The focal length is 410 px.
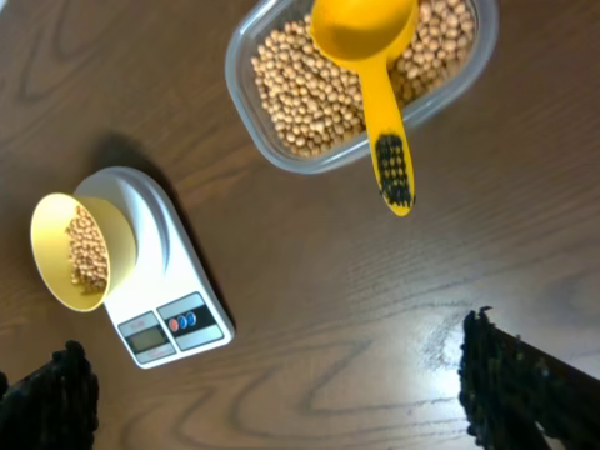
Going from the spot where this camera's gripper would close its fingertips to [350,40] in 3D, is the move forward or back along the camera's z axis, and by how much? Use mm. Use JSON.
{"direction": "forward", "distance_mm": 171}

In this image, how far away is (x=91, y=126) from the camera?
44.1cm

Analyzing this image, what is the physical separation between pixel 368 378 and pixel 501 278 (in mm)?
142

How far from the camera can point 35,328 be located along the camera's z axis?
22.32 inches

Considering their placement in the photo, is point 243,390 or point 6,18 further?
point 6,18

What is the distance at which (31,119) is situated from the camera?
1.587 ft

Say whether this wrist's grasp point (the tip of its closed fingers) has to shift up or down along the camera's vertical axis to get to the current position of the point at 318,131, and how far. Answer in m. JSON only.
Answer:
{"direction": "up", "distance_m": 0.099}

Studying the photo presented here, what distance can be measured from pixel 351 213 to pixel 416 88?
117 mm

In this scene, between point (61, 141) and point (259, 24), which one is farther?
point (61, 141)

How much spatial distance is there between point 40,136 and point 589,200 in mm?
561

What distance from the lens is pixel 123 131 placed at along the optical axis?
0.42m

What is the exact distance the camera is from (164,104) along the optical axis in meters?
0.40

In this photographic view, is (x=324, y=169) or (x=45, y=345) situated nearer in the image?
(x=324, y=169)

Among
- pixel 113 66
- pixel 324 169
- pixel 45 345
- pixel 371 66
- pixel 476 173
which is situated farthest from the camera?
pixel 45 345

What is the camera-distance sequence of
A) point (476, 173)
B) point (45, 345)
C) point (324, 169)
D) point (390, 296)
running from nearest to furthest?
1. point (324, 169)
2. point (476, 173)
3. point (390, 296)
4. point (45, 345)

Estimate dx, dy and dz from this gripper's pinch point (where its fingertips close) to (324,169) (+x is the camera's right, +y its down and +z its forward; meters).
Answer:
(0.025, -0.071, 0.176)

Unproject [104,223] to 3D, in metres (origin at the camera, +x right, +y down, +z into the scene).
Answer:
(-0.179, -0.002, 0.355)

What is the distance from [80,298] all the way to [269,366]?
8.12 inches

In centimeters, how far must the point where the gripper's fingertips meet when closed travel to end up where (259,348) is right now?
32.5

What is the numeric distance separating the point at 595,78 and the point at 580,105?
0.02m

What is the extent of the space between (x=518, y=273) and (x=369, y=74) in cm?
17.6

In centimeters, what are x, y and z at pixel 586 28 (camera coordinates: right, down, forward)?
(17.3, -11.9, 26.1)

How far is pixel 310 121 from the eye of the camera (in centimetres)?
28.5

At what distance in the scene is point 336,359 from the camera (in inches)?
14.68

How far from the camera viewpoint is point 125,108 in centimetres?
41.6

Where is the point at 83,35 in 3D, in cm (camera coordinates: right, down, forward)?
(-23.8, -20.8, 42.2)

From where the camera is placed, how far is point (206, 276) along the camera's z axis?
40.3 cm
